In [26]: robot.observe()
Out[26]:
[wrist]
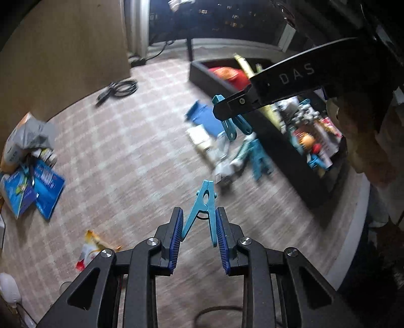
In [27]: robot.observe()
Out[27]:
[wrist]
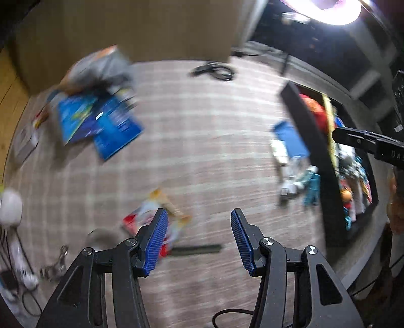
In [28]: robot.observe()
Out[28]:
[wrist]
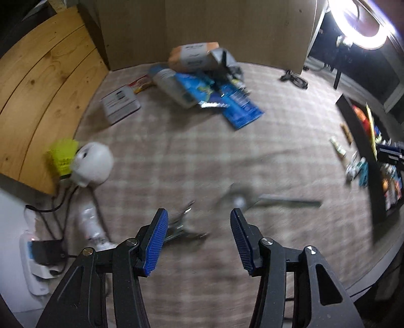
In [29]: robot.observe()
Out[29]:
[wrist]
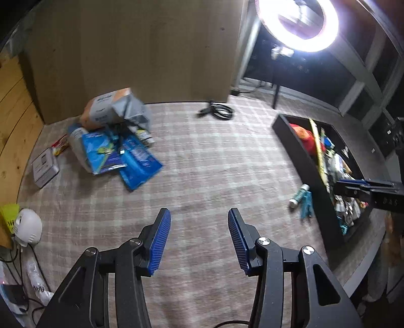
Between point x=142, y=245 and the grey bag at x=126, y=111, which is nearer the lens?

point x=142, y=245

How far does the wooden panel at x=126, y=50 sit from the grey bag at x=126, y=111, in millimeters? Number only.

147

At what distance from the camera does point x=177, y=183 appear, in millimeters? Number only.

237

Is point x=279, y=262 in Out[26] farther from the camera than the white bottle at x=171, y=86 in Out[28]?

No.

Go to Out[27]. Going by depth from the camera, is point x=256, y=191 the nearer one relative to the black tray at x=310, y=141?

Yes.

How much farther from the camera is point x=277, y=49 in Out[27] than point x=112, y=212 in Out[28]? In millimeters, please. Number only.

207

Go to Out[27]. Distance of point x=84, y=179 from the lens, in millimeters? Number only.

166

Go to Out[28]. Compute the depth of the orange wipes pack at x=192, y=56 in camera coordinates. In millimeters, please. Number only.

222

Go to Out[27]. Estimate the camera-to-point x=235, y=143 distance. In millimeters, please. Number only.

224

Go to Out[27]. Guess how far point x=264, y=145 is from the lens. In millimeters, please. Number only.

234

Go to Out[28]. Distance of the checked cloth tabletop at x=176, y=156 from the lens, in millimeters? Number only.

200

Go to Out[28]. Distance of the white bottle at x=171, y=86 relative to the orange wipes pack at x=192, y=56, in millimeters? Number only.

74

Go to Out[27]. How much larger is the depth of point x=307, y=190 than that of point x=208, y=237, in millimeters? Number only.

46

